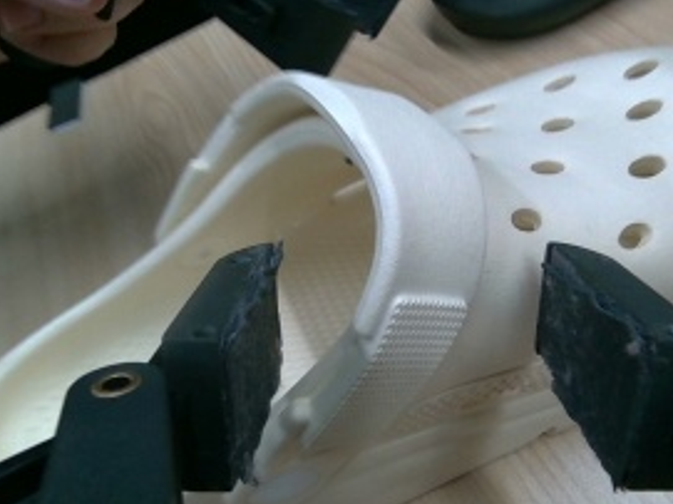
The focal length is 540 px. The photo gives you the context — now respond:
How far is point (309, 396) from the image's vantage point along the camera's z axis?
0.338ft

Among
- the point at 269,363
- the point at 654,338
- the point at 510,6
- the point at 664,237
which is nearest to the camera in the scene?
the point at 654,338

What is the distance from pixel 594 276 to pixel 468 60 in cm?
21.0

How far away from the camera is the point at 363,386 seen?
0.110 metres

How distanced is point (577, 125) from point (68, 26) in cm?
17.3

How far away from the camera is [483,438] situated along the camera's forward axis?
14.6 cm

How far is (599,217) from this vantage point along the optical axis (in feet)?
0.382

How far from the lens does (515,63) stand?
0.256 meters

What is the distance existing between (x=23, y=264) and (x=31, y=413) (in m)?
0.118

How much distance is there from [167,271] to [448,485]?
0.357 feet

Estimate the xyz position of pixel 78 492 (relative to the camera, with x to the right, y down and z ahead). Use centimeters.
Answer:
(-2.5, 2.4, 5.4)

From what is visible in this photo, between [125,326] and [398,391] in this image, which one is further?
[125,326]

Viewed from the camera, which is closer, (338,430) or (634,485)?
(634,485)

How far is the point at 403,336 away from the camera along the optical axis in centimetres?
10.8

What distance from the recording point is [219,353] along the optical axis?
71mm

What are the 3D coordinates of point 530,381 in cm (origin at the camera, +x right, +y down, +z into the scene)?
(4.6, 3.1, 12.6)

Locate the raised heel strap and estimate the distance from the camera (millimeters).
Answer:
(406, 244), 86 millimeters

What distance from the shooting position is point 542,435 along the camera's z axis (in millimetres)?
155
